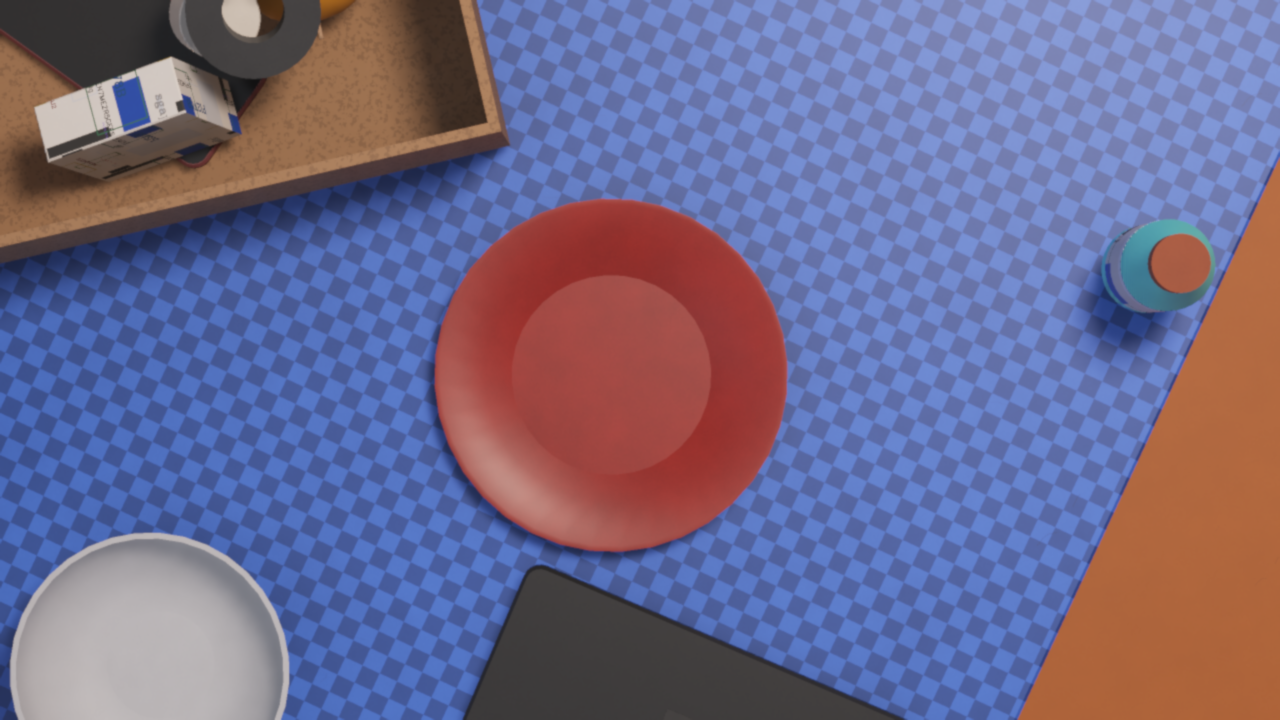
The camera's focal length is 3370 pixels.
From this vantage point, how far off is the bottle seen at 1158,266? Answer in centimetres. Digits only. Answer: 170
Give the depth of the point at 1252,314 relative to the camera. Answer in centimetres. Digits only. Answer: 256
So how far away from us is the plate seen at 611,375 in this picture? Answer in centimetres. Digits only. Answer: 182
